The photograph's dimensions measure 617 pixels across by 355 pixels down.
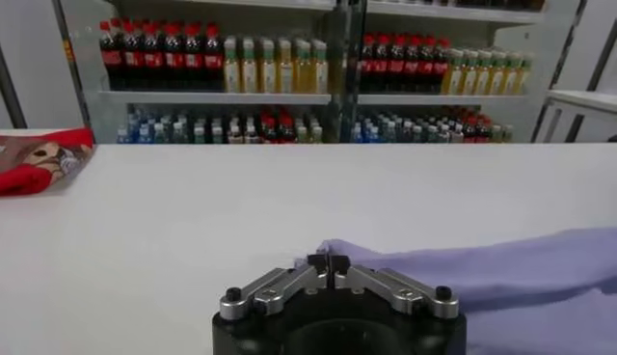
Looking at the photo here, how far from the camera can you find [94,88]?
1.15 metres

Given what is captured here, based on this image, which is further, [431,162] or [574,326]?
[431,162]

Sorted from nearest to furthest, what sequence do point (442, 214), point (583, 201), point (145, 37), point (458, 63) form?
1. point (442, 214)
2. point (583, 201)
3. point (145, 37)
4. point (458, 63)

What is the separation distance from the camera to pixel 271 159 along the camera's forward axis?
532 mm

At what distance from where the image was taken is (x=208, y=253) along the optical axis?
323 millimetres

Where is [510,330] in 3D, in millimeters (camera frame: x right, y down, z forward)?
(165, 120, 257)

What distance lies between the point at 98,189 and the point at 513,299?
0.49 meters

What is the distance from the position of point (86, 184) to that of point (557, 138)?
306.4cm

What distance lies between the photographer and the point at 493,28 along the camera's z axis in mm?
1717

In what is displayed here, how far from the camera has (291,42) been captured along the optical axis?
132.9cm

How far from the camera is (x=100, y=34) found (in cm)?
113.6

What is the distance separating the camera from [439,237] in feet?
1.20

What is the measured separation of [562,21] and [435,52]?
0.56 meters

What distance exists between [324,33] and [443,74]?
0.57m

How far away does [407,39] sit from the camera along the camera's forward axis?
1388mm

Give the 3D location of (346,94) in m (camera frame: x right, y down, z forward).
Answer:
(0.152, -0.354, 1.276)

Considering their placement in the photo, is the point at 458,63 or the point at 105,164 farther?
the point at 458,63

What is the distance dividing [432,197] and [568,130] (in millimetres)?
2756

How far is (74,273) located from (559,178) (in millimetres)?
685

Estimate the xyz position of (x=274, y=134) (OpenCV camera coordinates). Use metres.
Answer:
(-0.148, -0.206, 1.371)

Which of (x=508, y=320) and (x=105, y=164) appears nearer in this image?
(x=508, y=320)

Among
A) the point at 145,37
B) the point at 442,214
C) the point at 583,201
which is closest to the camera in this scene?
the point at 442,214

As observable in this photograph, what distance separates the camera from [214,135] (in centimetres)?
134.3
